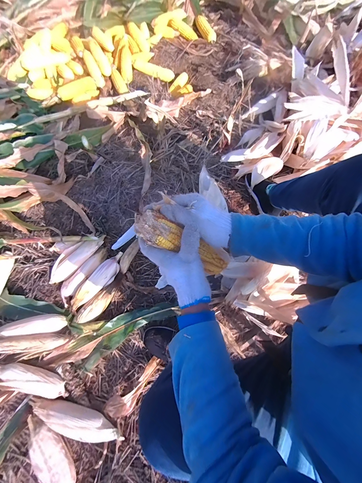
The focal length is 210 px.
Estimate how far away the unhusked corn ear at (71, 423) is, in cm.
64.7
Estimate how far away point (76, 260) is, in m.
0.788
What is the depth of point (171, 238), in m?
0.367
